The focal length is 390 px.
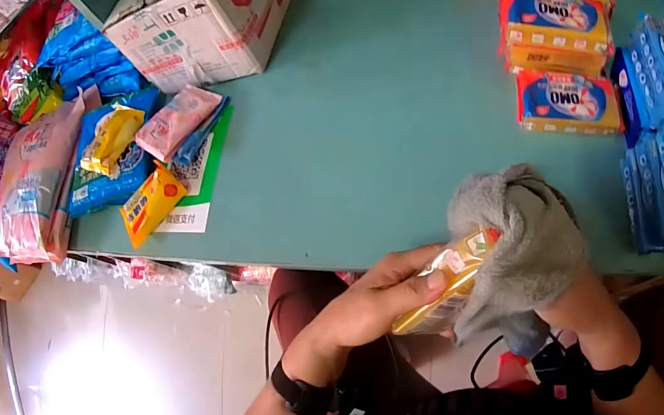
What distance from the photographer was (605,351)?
0.22 meters

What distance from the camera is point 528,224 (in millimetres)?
215

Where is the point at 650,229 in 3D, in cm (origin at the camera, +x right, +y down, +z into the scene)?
(29.2, 1.5, 27.2)

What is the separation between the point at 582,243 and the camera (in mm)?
223

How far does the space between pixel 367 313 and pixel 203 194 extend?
303mm

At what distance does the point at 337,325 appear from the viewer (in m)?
0.29

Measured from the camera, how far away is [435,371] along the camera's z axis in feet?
2.88

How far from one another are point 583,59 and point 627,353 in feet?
1.00

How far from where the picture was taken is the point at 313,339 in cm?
30.8

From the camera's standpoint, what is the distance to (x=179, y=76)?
521 millimetres

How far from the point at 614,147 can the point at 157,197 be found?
55.6 centimetres

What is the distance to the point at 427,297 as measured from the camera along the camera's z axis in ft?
0.83

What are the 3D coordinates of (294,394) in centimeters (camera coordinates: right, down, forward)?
(-4.0, 16.3, 31.6)

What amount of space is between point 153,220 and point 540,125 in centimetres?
48.4

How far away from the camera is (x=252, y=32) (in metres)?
0.47

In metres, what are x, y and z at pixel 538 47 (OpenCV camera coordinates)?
(0.204, -0.174, 0.340)
